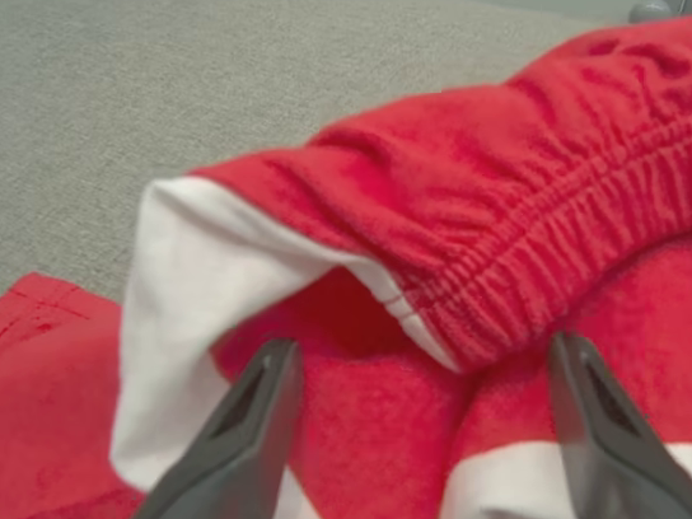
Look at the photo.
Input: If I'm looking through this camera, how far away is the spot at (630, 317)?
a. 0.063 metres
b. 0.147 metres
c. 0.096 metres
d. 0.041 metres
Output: c
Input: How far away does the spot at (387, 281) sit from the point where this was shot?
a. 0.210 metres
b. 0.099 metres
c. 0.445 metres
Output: b
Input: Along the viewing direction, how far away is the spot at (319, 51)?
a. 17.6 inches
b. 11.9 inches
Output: b
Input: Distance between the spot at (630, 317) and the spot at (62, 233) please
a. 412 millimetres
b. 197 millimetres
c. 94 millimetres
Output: b
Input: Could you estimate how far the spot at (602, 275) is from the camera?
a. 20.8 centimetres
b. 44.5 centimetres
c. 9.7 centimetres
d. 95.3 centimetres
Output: c
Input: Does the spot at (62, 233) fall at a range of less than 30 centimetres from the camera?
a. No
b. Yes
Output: b
